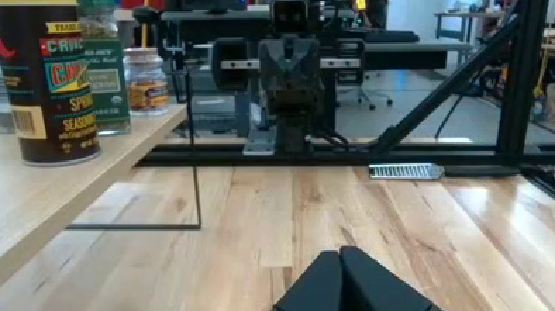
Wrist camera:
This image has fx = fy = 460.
Operator: Where would you grab the dark-lidded jar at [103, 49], its right or left side, to pull it in toward the middle of the image?
Robot: right
Operator: To spot the dark-lidded jar near the end of an edge-to-edge sweep of the photo, should the sweep begin at the right or left edge?
Robot: right
